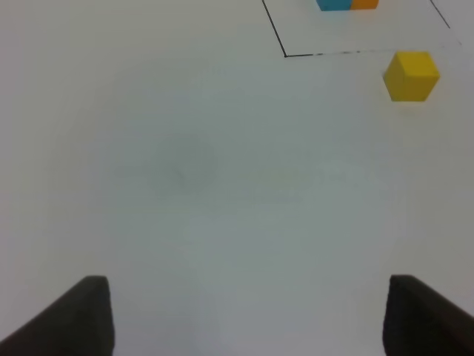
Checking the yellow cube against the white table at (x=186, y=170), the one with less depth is the white table.
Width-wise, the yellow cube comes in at 2.3 inches.
